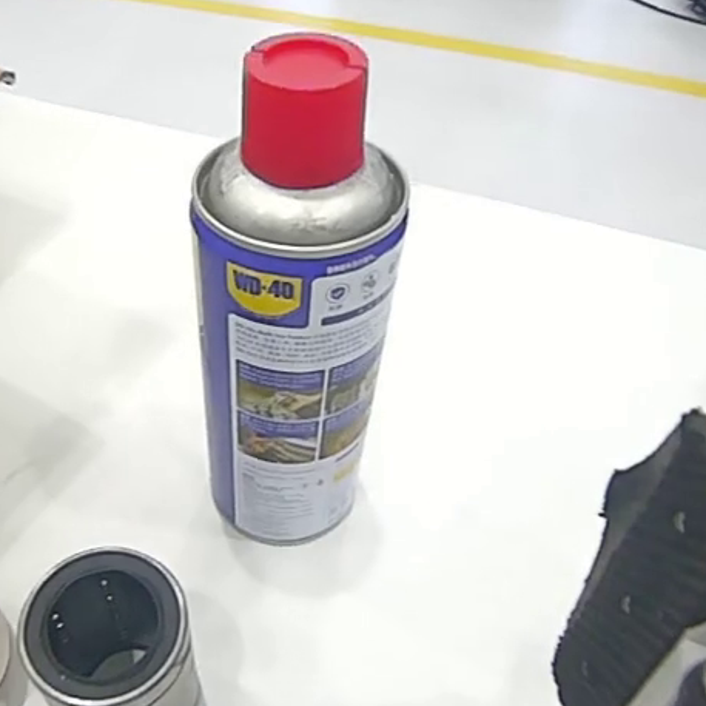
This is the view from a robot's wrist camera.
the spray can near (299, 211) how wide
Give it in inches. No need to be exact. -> The spray can near (299, 211): about 2 inches.
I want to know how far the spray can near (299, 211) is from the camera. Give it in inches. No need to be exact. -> It's about 8 inches away.
